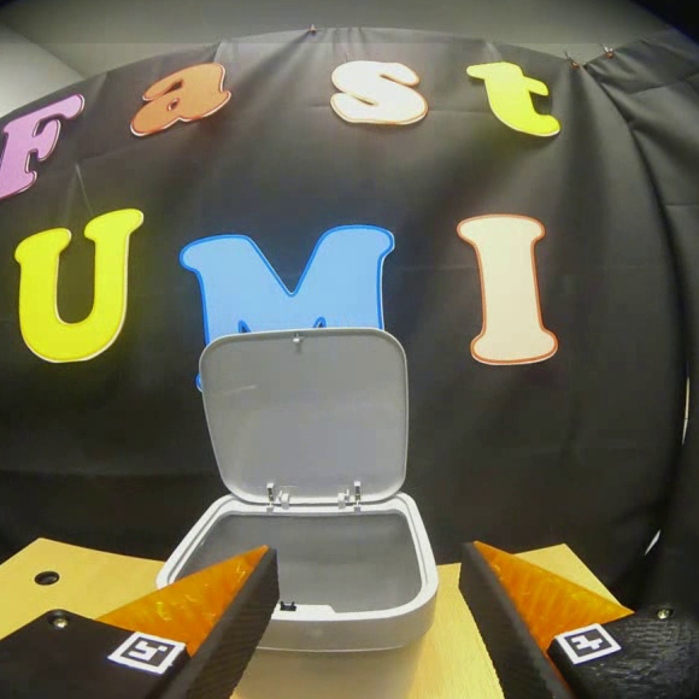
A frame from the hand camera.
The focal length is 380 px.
Query: Find the true width of the lid at [304, 388]. (Unit: cm) A rough figure will do. Return JSON.
Result: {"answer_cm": 19}
Query: From the camera, how far is the lid at [304, 388]? (Unit: cm) A rough figure will do. Return JSON.
Result: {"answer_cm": 35}
